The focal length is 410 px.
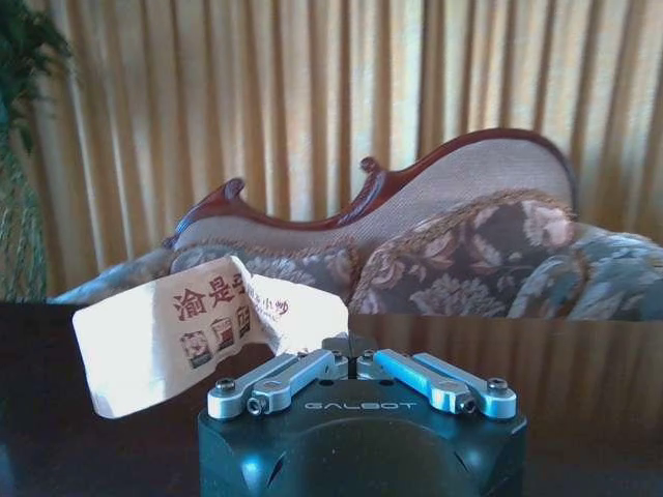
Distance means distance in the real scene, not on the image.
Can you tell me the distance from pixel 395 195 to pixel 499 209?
43.3 centimetres

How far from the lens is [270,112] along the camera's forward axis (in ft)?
7.06

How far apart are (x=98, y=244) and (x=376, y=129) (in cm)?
174.6

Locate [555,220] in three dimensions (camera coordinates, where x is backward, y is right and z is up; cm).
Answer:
(-134.2, 76.0, 10.4)

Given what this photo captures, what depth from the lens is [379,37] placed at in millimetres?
1997

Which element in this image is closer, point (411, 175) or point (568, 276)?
point (568, 276)

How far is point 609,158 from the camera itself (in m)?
2.06

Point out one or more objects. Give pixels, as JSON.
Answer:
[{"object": "paper wad", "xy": [198, 326]}]

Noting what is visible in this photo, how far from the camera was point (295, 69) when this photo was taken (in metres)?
2.08

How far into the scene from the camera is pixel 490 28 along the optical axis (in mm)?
1972

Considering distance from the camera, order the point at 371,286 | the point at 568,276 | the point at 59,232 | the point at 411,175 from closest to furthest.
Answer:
the point at 568,276
the point at 371,286
the point at 411,175
the point at 59,232

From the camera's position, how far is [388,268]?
140.6cm

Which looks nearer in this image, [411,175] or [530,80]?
[411,175]

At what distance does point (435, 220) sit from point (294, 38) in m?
1.27

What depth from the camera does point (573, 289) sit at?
3.323ft

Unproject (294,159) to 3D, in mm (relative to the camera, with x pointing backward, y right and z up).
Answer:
(-2196, -175, 493)

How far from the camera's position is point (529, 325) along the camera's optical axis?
0.48 m

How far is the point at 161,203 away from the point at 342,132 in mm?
1125
